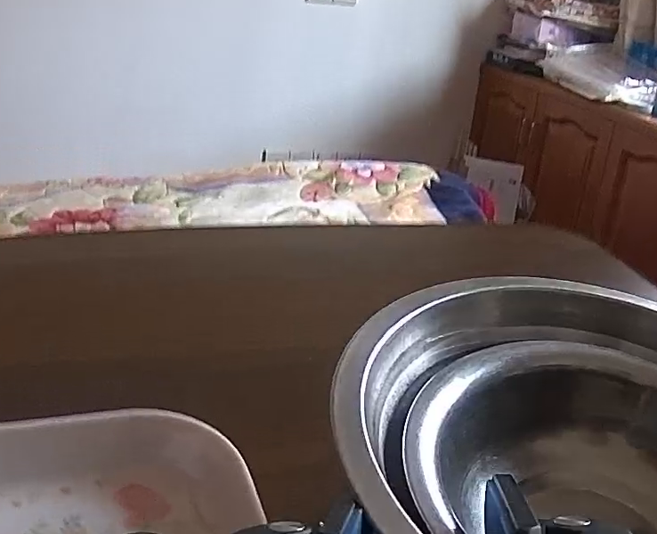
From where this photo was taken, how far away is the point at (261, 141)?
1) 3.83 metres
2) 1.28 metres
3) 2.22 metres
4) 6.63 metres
3) 2.22 metres

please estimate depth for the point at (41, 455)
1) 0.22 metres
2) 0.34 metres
1) 0.22 metres

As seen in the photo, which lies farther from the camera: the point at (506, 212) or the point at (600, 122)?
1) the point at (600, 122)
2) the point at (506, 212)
2) the point at (506, 212)

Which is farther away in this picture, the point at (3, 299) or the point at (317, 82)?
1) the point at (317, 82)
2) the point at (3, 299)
1) the point at (317, 82)

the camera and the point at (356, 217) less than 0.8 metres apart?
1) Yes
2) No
2) No

